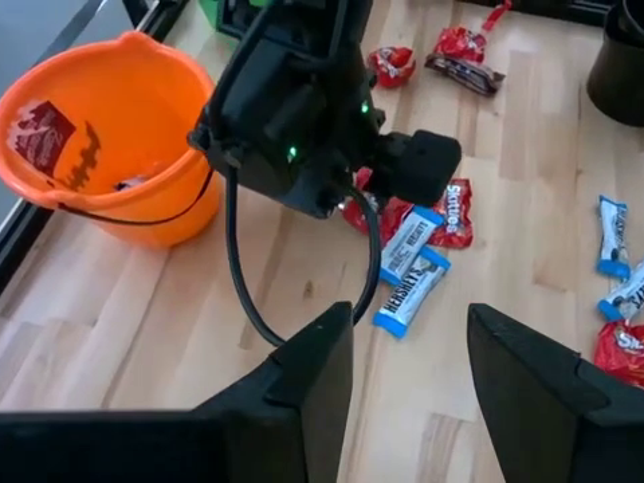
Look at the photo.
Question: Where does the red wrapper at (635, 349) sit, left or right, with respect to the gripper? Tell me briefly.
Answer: Right!

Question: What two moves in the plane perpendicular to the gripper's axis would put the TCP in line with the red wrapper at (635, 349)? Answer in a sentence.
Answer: In the gripper's frame, pointing the fingers straight at the red wrapper at (635, 349) calls for a shift of 8.9 inches to the right and 6.6 inches down.

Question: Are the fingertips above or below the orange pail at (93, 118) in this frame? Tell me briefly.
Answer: The fingertips appear below the orange pail at (93, 118) in the frame.

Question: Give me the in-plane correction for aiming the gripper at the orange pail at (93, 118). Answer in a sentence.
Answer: The move is 10.7 inches to the left and 1.2 inches up.

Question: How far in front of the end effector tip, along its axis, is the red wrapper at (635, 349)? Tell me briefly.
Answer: 9.5 inches along the approach axis.

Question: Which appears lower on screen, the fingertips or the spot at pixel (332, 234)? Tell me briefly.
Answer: The fingertips are lower in the picture.

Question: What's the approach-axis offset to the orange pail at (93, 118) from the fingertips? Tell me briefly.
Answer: About 12.5 inches, forward only.

